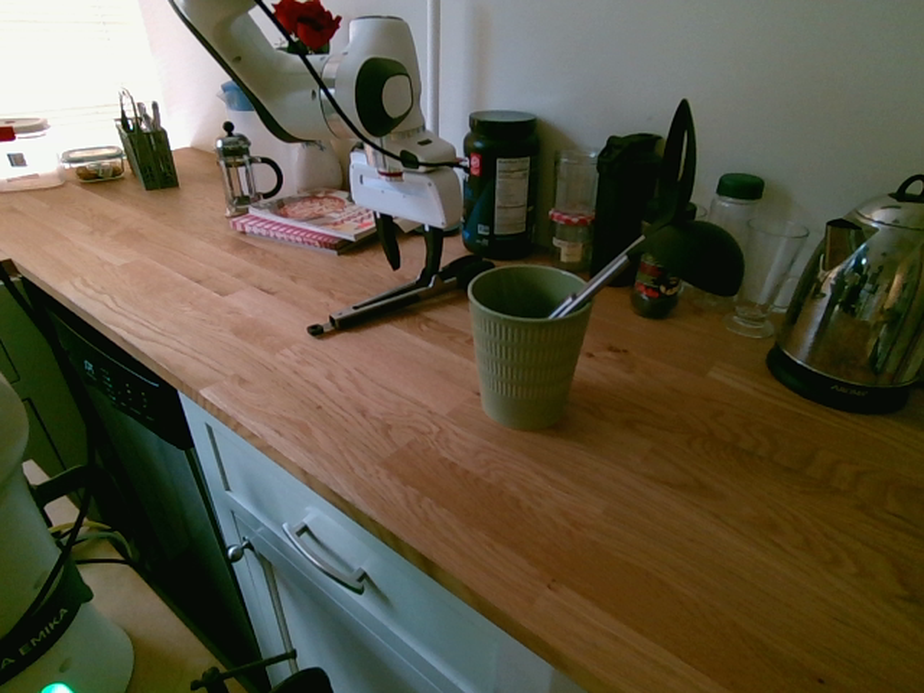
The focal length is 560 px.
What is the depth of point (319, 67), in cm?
63.6
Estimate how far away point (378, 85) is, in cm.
62.6
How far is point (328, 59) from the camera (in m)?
0.637
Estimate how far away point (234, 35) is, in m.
0.567
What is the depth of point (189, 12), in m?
0.509
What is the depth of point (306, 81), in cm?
63.7
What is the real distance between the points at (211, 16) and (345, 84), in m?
0.153
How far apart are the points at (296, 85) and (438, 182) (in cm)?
20.0
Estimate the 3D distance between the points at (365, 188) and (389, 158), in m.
0.108
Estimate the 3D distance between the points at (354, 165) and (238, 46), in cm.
26.4
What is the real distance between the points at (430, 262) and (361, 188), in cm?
15.5
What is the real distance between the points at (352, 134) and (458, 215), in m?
0.178
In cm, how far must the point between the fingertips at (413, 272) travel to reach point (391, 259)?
4.3
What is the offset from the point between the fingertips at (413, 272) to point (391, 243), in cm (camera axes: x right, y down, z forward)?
-3.4, -4.5, 0.1
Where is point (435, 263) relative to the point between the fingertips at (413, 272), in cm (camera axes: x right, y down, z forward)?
3.6, -0.7, -4.7
